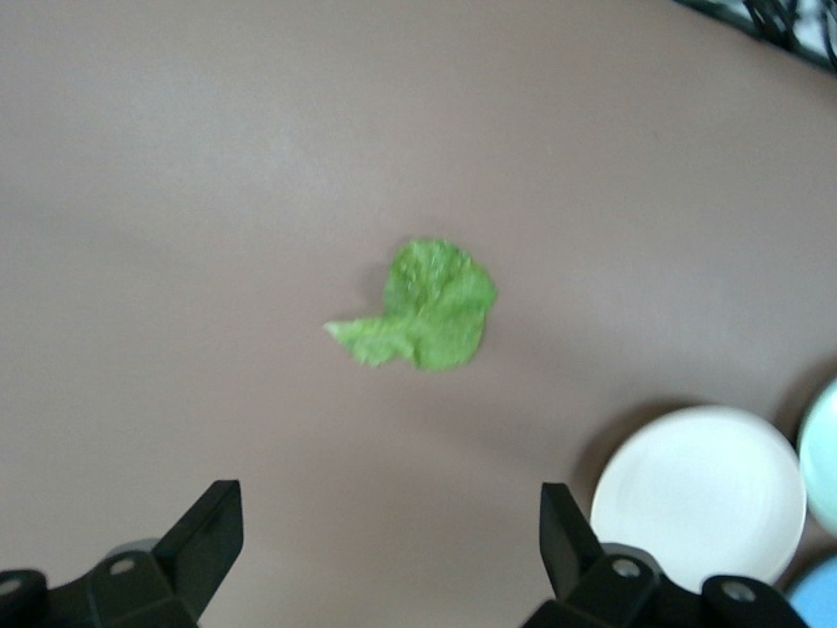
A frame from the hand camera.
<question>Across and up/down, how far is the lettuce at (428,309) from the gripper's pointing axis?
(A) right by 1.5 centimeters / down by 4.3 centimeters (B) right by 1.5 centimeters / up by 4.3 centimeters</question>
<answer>B</answer>
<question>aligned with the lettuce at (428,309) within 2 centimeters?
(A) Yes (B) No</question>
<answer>B</answer>
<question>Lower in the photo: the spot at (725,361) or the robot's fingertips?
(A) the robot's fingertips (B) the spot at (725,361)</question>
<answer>A</answer>
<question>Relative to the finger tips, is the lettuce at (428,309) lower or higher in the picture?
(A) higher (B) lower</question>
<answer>A</answer>
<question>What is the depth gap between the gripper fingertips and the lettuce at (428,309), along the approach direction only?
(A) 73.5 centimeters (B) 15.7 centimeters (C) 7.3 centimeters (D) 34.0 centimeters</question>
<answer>D</answer>
